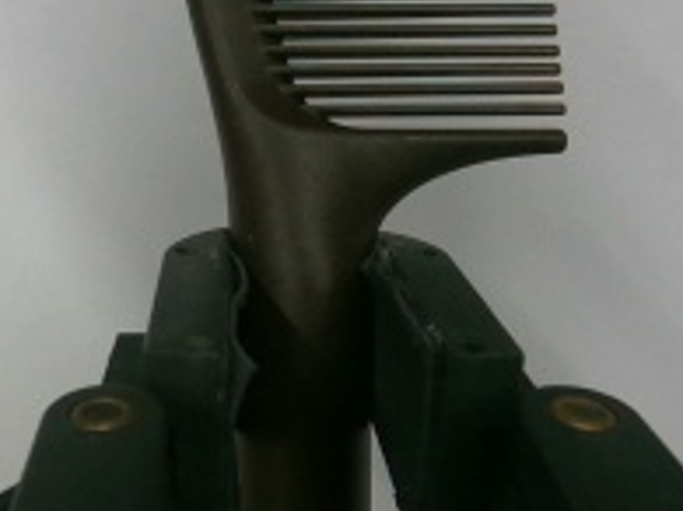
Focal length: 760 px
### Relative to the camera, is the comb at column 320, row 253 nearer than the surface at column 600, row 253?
yes

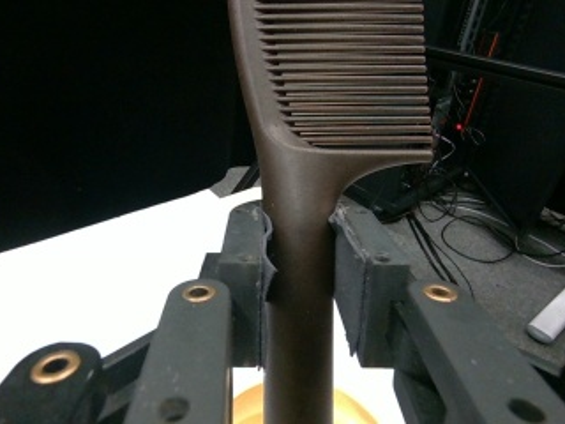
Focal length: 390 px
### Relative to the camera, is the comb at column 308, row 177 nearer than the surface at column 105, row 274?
yes

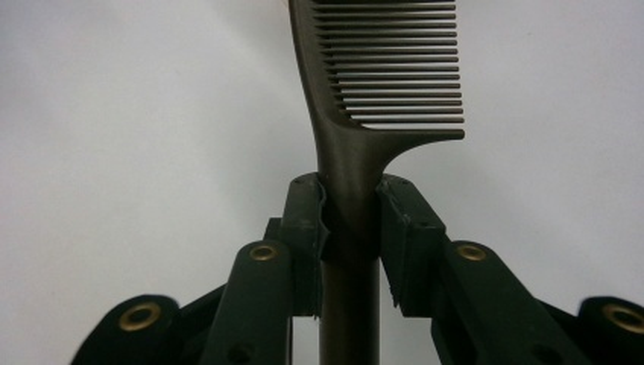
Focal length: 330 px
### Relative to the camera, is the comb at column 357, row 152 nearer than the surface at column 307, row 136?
yes

